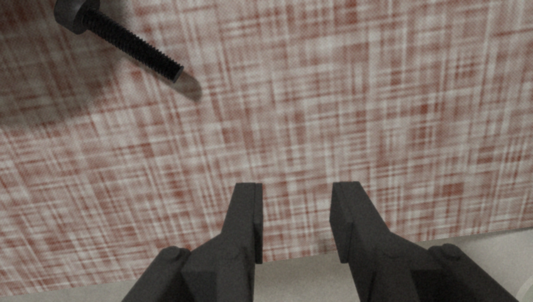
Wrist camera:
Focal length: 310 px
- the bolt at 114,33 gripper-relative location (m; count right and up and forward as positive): (-0.091, +0.051, +0.076)
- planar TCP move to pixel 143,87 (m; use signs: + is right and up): (-0.087, +0.019)
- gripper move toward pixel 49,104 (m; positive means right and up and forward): (-0.146, +0.009, +0.090)
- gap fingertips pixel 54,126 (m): 0.173
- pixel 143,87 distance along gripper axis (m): 0.092
